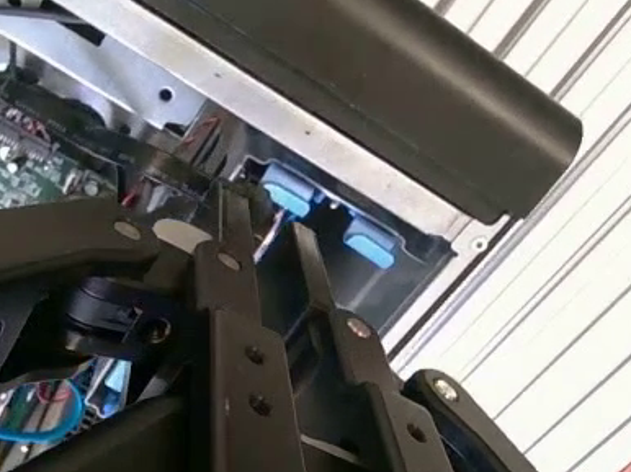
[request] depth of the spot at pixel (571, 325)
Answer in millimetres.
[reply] 411
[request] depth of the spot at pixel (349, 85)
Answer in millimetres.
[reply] 171
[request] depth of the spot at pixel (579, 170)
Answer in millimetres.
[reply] 367
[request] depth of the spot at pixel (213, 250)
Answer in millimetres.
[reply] 120
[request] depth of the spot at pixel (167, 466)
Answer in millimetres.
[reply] 76
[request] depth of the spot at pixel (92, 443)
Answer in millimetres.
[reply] 73
